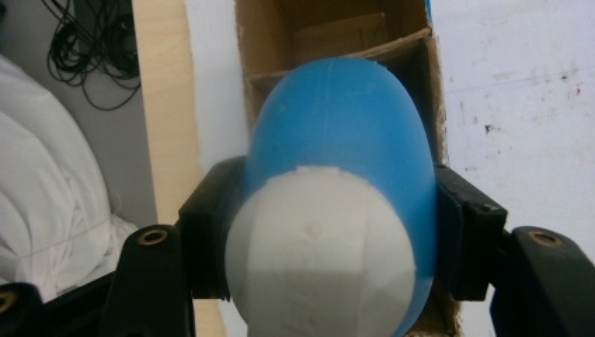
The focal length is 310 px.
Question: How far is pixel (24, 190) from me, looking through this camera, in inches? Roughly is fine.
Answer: In camera coordinates, pixel (24, 190) has a depth of 45 inches.

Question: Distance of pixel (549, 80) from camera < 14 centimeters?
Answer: Nope.

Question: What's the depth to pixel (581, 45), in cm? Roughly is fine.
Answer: From the lens, pixel (581, 45) is about 27 centimeters away.

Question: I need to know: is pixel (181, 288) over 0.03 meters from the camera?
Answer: Yep.

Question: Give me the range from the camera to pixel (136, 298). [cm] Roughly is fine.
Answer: Looking through the camera, pixel (136, 298) is about 5 centimeters away.

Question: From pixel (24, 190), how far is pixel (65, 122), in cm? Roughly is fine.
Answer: From pixel (24, 190) to pixel (65, 122) it is 29 centimeters.

